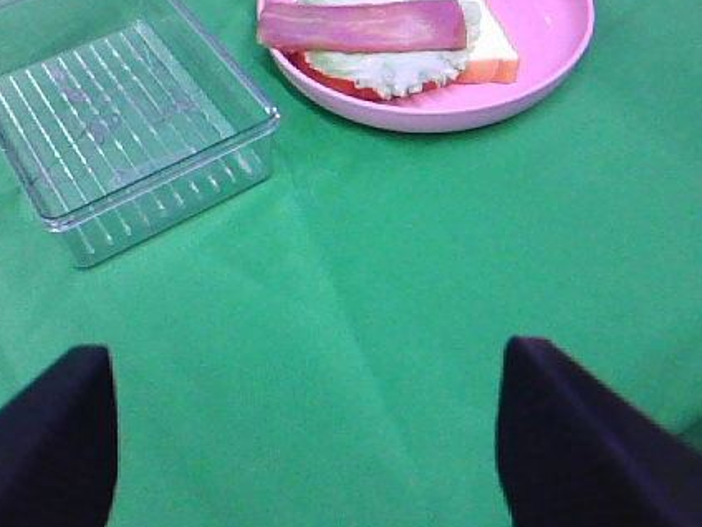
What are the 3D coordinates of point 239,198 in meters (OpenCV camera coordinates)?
(-0.063, -0.037, 0.457)

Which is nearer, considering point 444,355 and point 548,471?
point 548,471

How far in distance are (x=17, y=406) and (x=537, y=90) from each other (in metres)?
0.414

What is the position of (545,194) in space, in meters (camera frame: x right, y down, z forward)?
(0.108, -0.039, 0.461)

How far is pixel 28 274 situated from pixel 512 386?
1.196ft

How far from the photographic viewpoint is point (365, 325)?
412mm

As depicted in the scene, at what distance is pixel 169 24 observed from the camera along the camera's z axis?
0.502m

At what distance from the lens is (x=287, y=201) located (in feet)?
1.495

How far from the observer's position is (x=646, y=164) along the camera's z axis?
0.475 m

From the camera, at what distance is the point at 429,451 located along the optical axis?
37.7cm

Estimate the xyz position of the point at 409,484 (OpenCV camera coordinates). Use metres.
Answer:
(0.025, 0.095, 0.369)

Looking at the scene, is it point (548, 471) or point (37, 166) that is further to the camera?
point (37, 166)

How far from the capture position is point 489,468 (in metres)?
0.374

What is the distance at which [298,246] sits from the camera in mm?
438

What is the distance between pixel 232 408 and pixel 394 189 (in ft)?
0.508

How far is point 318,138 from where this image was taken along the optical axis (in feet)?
1.587

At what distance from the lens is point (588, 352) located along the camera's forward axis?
0.407 metres

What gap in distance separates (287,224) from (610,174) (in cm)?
18.5

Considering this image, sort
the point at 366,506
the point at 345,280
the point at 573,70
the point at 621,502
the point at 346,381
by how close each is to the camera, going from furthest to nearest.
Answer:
the point at 573,70
the point at 345,280
the point at 346,381
the point at 366,506
the point at 621,502

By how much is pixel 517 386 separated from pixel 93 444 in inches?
2.24

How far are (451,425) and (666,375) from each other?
0.347ft

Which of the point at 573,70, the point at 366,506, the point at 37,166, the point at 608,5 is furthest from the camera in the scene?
the point at 608,5

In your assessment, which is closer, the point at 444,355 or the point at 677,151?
the point at 444,355
